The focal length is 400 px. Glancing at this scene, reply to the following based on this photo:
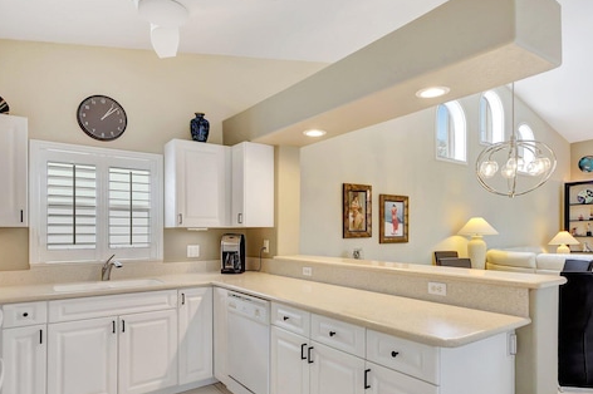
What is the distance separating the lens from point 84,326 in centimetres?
281

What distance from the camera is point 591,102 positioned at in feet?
23.3

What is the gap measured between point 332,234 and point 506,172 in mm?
2500

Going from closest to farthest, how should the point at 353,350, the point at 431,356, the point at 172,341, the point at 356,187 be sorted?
the point at 431,356 → the point at 353,350 → the point at 172,341 → the point at 356,187

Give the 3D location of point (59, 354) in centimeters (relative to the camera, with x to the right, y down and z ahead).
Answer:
(-163, 109, 272)

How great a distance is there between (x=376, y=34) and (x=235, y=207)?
211 cm

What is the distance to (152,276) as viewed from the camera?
3.70 m

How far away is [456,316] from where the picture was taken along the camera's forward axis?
2.03 m

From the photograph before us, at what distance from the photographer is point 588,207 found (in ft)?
27.7

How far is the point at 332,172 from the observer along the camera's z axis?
481 centimetres

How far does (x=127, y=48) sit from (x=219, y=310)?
8.13ft

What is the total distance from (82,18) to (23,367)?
2.47 m

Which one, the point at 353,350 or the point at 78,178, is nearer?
the point at 353,350

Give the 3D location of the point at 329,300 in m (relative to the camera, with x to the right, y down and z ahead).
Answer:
(0.21, 0.66, 2.49)

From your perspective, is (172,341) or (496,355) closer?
(496,355)

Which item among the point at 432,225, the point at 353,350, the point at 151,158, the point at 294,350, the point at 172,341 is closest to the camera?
the point at 353,350

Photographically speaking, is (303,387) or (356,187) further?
(356,187)

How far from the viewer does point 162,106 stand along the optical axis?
389cm

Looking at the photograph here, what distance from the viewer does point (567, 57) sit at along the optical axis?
5826mm

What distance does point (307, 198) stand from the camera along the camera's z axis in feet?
14.9

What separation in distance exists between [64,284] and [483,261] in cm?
552

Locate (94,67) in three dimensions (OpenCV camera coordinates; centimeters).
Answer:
(-175, -112, 356)

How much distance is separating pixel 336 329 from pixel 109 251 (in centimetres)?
234
